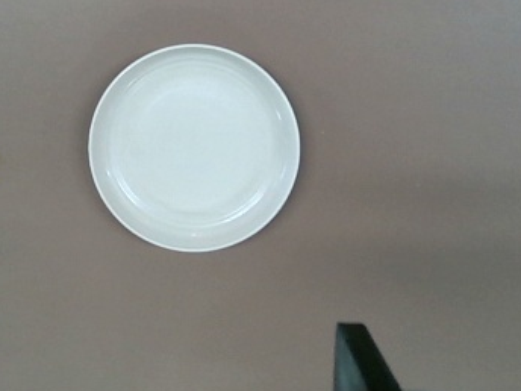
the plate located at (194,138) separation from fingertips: 409 millimetres
